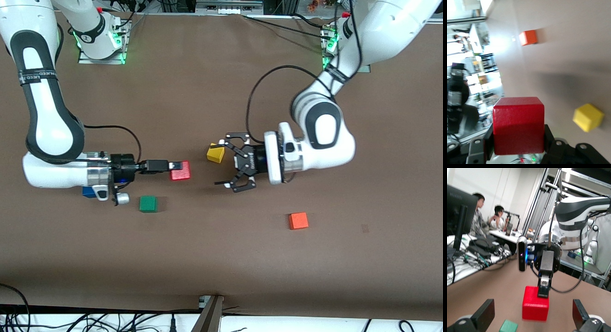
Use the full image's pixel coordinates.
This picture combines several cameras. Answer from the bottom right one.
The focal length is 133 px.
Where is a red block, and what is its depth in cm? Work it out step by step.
Location: (535, 304)
Edges: (533, 320), (538, 288)
Apparent size = √((538 - 533)² + (320 - 288)²) = 32 px
True size ≈ 7.4 cm
Depth = focal length · true size / apparent size = 133 · 7.4 / 32 = 30.8 cm
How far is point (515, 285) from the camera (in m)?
0.797
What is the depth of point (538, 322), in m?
0.570
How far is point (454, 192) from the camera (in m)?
0.811
